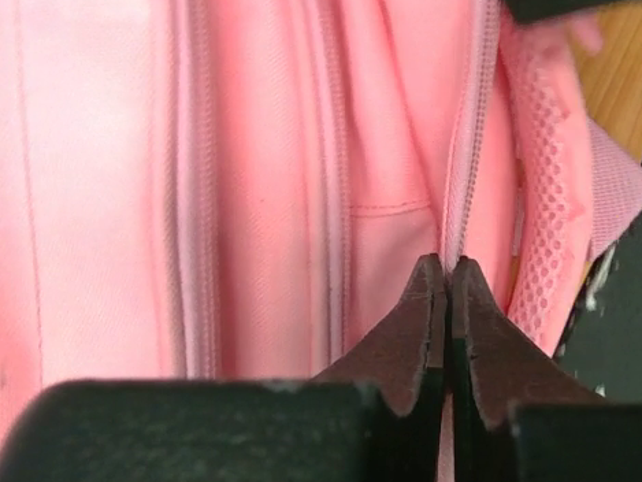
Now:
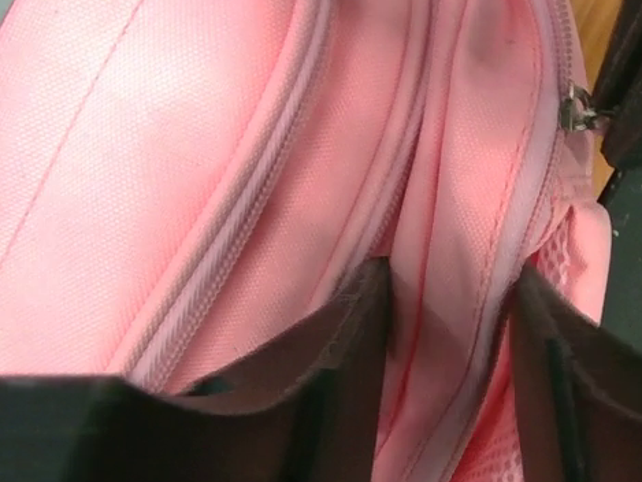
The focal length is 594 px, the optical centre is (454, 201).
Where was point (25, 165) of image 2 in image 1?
out of view
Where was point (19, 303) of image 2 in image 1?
out of view
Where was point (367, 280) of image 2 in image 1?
on the gripper
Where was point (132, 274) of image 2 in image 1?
out of view
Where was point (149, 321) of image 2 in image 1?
out of view
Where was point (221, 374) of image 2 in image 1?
on the gripper
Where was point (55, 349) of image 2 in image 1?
out of view
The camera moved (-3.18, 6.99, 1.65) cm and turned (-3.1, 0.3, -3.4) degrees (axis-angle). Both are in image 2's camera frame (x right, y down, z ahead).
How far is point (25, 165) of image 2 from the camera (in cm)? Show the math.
In image 1: out of view, so can't triangulate
Depth by eye ≈ 11.5 cm
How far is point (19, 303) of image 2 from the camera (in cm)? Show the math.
In image 1: out of view, so can't triangulate
Depth by eye ≈ 11.6 cm
